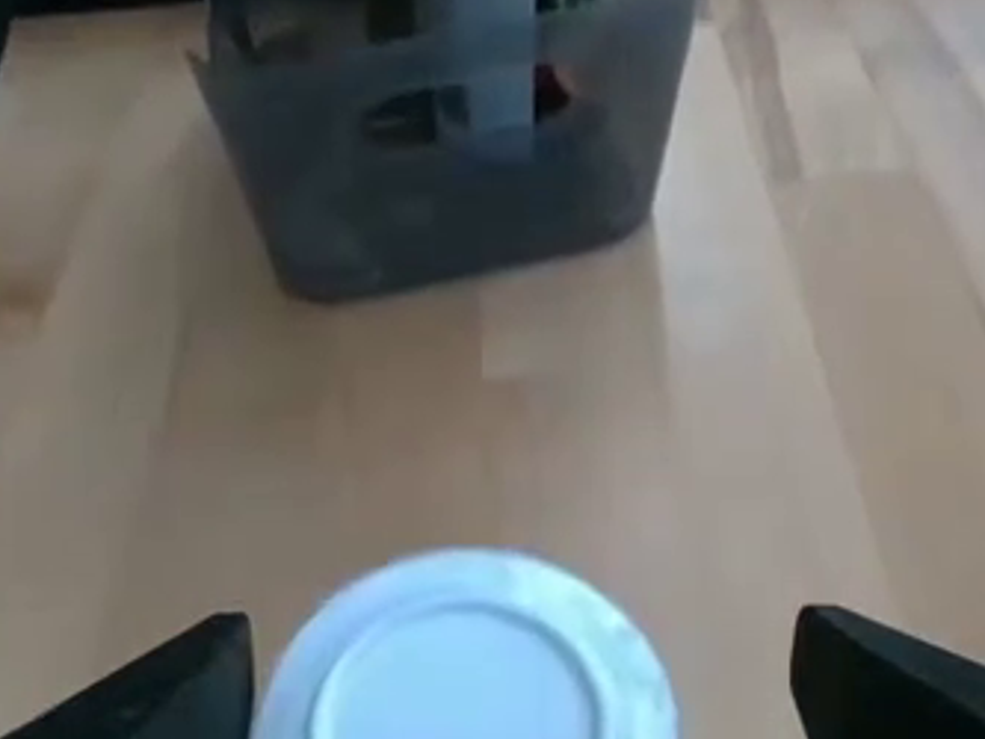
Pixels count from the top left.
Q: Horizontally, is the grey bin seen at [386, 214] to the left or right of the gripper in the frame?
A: left
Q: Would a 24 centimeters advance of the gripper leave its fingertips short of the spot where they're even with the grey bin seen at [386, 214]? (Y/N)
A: N
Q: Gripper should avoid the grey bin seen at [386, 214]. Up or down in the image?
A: down
